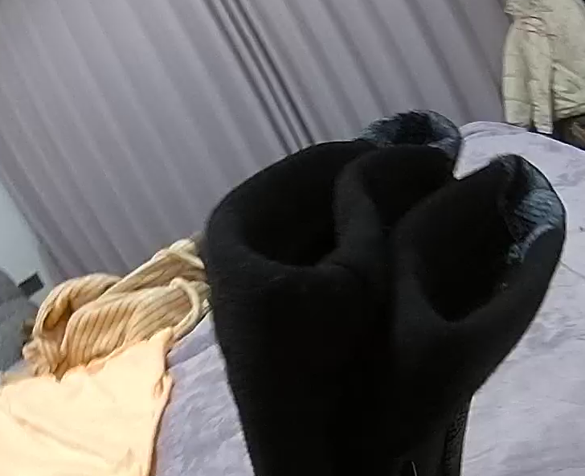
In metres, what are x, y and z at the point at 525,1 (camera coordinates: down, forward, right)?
(-0.949, 1.577, 0.821)

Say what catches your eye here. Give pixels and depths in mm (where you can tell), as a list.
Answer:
- beige jacket (571, 56): 1476 mm
- pants (378, 322)
- curtain (218, 48): 1903 mm
- tan knit (121, 305): 1051 mm

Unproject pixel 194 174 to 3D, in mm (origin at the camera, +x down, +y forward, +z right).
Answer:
(-279, 2066, -411)

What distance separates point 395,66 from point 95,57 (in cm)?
127.1

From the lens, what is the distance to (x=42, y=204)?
7.604ft

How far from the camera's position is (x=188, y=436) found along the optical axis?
525 mm

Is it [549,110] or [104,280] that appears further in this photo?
[549,110]

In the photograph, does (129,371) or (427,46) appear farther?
(427,46)

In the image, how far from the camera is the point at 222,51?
1904 mm

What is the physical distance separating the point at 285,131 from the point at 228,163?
269mm

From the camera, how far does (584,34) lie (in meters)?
1.348

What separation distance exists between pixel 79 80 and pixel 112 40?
23.8cm

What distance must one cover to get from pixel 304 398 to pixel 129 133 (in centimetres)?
218.8

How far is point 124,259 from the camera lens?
2.271 meters

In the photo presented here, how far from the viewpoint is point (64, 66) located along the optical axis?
202.8 centimetres

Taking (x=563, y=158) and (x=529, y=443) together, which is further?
(x=563, y=158)

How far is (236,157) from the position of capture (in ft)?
6.609

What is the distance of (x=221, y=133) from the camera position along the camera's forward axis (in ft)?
6.560
